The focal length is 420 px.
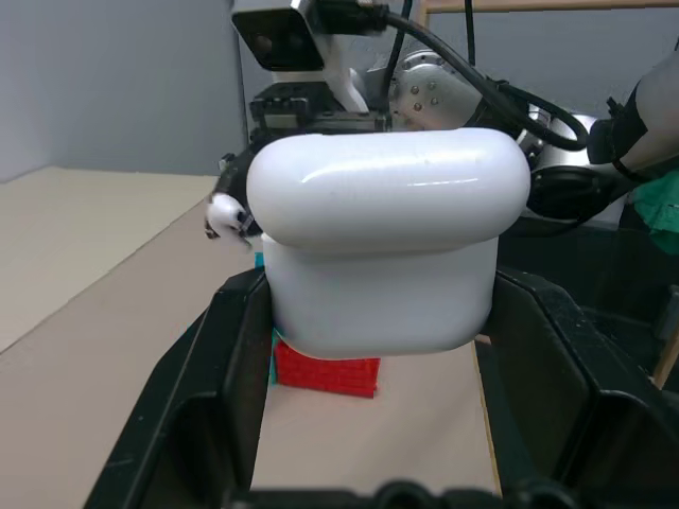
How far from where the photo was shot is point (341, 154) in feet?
0.243

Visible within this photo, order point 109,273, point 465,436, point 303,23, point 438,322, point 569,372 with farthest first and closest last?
point 109,273 > point 465,436 > point 303,23 > point 438,322 > point 569,372

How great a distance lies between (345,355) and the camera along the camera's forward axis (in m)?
0.093

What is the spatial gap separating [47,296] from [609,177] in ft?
1.671

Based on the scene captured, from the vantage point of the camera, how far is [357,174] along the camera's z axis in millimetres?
72

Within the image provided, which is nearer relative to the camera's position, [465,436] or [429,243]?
[429,243]

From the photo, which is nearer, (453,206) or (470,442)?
(453,206)

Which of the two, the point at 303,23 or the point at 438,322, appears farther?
the point at 303,23

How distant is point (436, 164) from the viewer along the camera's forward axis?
7.3 cm

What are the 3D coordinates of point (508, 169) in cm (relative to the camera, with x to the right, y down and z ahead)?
(3.0, -1.6, 7.4)

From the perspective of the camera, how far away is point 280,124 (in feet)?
0.705

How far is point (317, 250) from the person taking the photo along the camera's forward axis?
0.262ft

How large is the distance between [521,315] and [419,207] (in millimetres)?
30

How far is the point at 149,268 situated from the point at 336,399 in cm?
29.1

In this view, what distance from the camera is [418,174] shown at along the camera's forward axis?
0.238 ft

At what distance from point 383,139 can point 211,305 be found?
0.045 m

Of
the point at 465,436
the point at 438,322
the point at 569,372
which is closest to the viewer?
the point at 569,372

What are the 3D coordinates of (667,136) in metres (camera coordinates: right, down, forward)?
(0.203, -0.075, 0.254)

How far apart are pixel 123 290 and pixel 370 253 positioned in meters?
0.414

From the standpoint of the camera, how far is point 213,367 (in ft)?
0.208

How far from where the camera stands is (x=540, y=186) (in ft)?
1.005

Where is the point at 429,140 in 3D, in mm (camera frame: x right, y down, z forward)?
(16, -21, 76)

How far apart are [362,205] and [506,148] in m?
0.029
